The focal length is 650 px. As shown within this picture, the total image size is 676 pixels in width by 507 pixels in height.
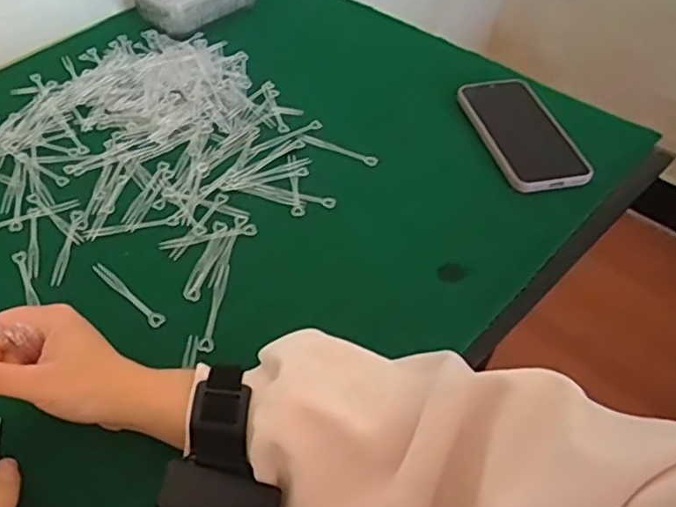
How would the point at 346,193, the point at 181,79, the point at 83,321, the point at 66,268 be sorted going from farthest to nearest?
the point at 181,79
the point at 346,193
the point at 66,268
the point at 83,321

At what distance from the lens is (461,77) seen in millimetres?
720

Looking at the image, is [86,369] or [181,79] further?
[181,79]

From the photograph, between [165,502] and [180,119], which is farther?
[180,119]

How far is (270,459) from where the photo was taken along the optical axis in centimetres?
37.8

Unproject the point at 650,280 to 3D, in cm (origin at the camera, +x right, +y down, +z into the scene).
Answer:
(64.2, 5.6, 147.3)

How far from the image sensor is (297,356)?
409mm

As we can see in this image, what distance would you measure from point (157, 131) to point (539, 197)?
374mm

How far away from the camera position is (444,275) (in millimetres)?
557

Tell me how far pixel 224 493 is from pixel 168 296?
18.8cm

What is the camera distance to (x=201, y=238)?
560 millimetres

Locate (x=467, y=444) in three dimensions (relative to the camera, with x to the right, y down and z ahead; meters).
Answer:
(0.068, 0.103, 0.365)

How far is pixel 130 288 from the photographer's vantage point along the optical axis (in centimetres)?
52.0

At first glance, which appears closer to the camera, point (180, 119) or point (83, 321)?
point (83, 321)

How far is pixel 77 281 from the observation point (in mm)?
517

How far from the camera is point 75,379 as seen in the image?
39.8 cm

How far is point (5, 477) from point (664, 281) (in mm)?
1401

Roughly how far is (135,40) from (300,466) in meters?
0.582

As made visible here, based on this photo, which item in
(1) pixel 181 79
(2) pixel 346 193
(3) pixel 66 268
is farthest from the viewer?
(1) pixel 181 79

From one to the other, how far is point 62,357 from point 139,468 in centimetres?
13.4

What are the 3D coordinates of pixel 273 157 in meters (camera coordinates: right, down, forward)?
(-0.066, -0.094, 0.639)

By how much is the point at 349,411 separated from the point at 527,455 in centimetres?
9.6

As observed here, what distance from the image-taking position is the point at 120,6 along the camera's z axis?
786 mm
